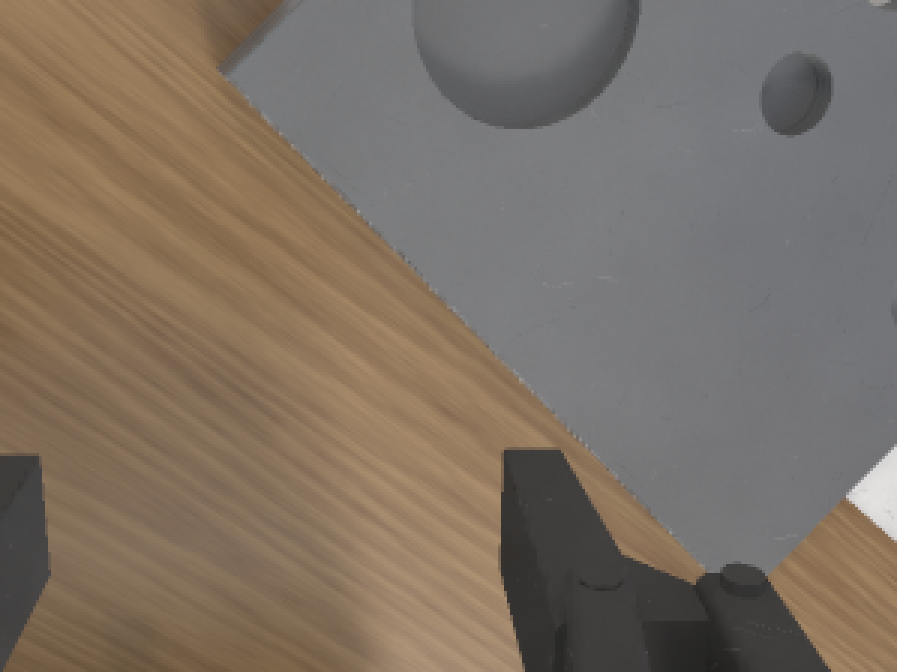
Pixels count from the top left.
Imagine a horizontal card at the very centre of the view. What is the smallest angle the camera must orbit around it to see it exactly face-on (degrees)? About 29 deg
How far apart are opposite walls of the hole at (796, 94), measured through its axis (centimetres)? About 1.6 cm
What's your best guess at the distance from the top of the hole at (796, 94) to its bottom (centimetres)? About 0.5 cm
